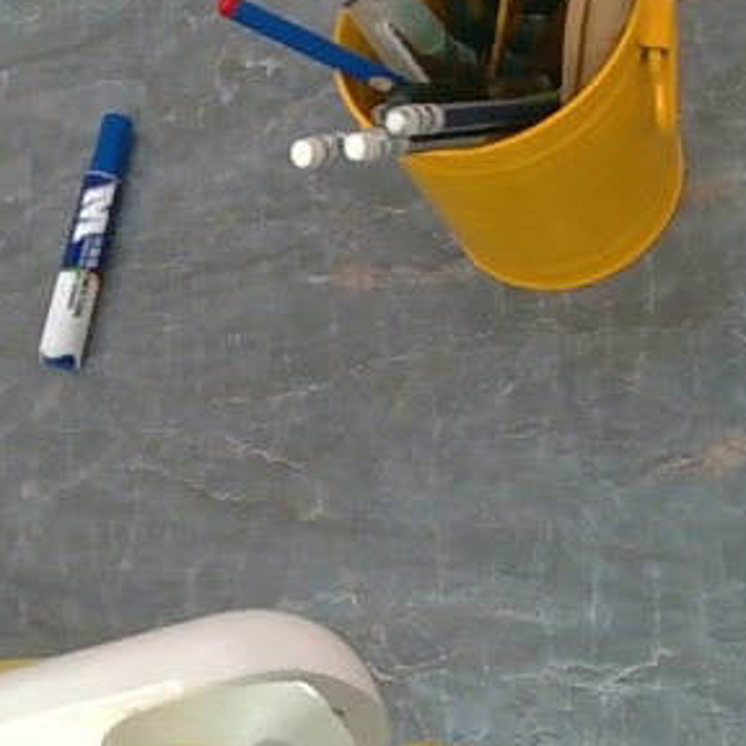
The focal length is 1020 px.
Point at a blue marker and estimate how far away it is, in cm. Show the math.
Location: (99, 190)
Endpoints: (57, 366), (122, 116)
Size in the image = √((122 − 57)² + (366 − 116)²) = 258 px
True size ≈ 13.0 cm
Depth = focal length × true size ÷ size in the image = 1020 × 13.0 ÷ 258 = 51.4 cm
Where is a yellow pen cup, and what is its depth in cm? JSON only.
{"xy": [555, 203], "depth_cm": 32.8}
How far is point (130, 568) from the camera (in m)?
0.45
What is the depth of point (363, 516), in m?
0.40
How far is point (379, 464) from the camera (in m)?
0.41
